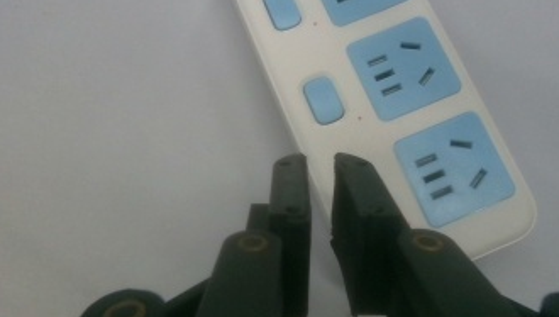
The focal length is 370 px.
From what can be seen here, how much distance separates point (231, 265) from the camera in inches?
2.53

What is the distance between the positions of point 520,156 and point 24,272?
225mm

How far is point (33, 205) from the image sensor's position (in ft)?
0.556

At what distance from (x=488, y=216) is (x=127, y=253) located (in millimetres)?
146

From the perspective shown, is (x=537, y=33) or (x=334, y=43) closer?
(x=334, y=43)

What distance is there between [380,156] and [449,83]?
0.038 meters

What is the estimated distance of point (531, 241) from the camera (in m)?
0.152

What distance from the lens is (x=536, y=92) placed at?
0.535 feet

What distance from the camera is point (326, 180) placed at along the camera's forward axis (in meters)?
0.133

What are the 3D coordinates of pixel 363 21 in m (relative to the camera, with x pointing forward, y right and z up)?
(0.143, 0.033, 0.054)

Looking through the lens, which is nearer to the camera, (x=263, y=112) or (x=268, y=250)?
(x=268, y=250)

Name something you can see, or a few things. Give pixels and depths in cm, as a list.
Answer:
- white power strip [370,65]: 13.9 cm

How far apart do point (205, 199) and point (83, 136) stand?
0.216ft

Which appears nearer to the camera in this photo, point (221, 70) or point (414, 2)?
point (414, 2)

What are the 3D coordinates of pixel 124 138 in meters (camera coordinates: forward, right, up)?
(0.172, -0.072, 0.009)

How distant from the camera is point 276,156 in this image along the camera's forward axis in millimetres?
166

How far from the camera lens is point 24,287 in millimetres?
163

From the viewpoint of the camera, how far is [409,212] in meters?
0.129
